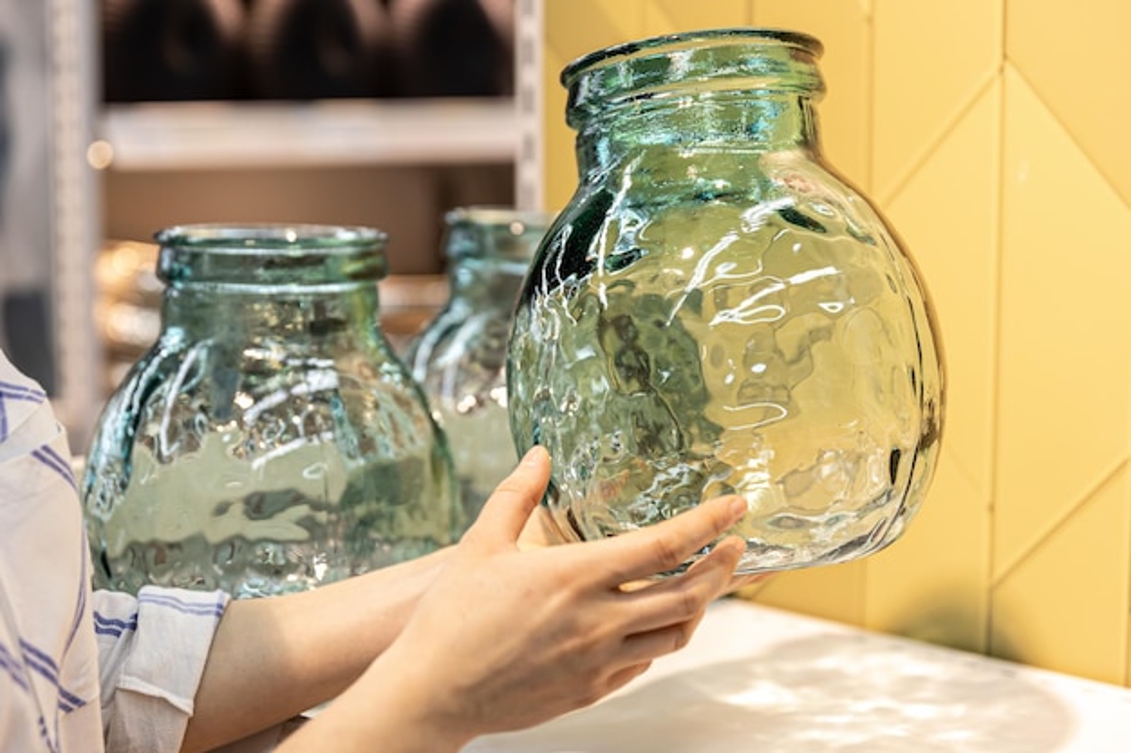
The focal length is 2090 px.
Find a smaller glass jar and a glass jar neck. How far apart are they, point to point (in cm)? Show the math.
Smaller glass jar: at (266, 425), depth ≈ 124.4 cm
Glass jar neck: at (694, 96), depth ≈ 109.1 cm
Offset across the image ≈ 30.2 cm
Depth offset = 124.4 - 109.1 = 15.3 cm
Distance = sqrt(offset across the image^2 + depth offset^2) = sqrt(30.2^2 + 15.3^2) = 33.9 cm
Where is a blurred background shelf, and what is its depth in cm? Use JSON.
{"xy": [306, 134], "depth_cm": 263.4}
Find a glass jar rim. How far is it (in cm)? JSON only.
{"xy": [691, 44], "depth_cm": 108.1}
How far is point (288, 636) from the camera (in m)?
1.187
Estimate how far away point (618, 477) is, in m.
1.067
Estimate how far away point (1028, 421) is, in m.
1.307
